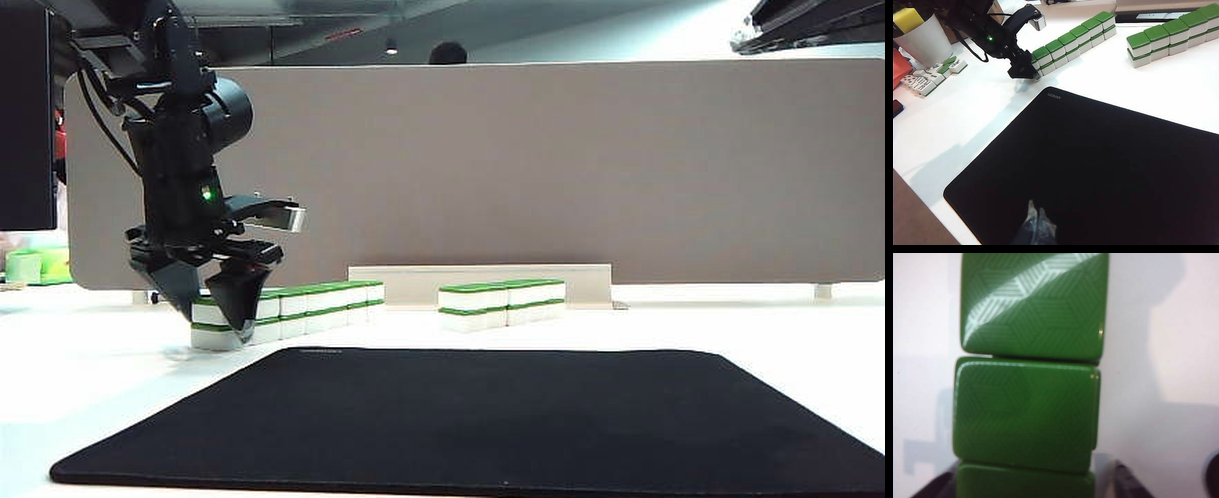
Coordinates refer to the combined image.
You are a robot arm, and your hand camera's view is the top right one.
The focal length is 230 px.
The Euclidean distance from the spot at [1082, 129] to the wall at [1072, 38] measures 238mm.
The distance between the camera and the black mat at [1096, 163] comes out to 329mm.
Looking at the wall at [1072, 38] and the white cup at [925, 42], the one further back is the white cup.
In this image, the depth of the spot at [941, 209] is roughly 377mm.
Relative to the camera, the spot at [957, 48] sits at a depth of 863mm.
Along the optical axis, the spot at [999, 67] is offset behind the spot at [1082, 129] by 266mm.
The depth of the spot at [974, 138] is 470mm.
